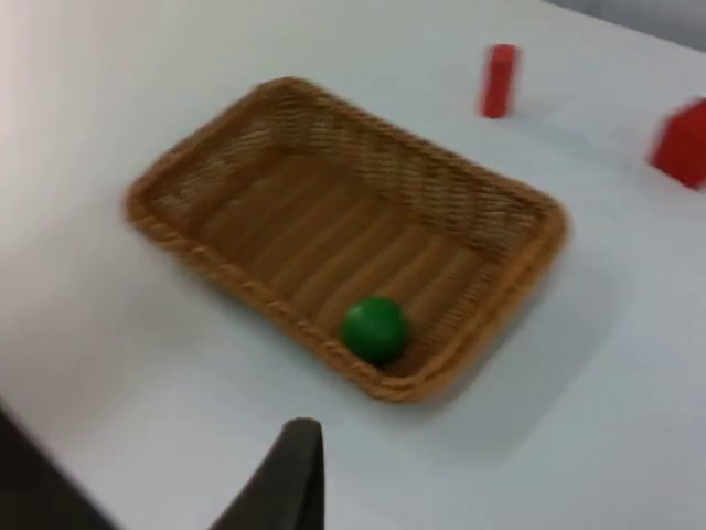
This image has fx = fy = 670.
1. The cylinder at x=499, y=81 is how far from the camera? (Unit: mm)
~610 millimetres
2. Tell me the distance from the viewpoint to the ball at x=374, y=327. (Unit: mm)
~443 millimetres
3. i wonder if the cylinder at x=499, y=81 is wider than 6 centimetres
No
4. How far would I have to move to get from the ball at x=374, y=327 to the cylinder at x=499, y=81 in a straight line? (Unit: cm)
~29.5 centimetres
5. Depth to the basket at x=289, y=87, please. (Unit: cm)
~57.9 centimetres
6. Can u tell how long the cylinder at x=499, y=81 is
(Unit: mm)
~68 millimetres
